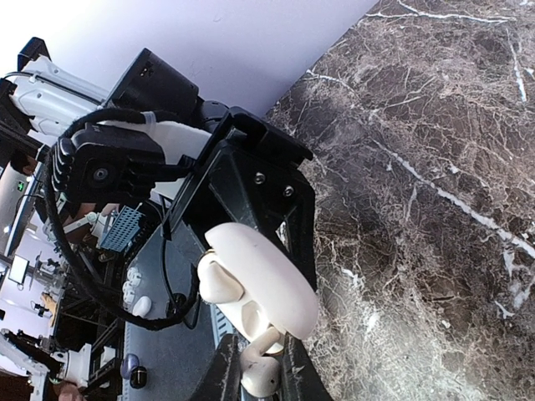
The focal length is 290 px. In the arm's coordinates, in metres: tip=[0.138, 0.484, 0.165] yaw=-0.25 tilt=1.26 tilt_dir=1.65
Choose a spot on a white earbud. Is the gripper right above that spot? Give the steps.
White earbud: pixel (268, 367)
Spot straight below the gripper: (405, 356)
Gap right in the picture ≈ 0.017 m (measured parallel to the ground, though from here the point appears left of the landing spot)
Gap up in the picture ≈ -0.010 m
Picture right, in the arm's axes = (cos(yaw), sin(yaw)) = (cos(-0.25), sin(-0.25)) = (0.969, -0.247)
Picture up, in the arm's axes = (-sin(yaw), cos(yaw)) = (0.247, 0.969)
Move = gap right * picture right + gap up * picture up = 0.017 * (0.969, -0.247) + (-0.010) * (0.247, 0.969) = (0.014, -0.014) m
New position = tip + move = (0.138, 0.484) + (0.014, -0.014) = (0.152, 0.470) m
Length of the move = sqrt(0.014^2 + (-0.014)^2) = 0.01980 m
Lined up (within 0.02 m)? 0.01980 < 0.02, so yes
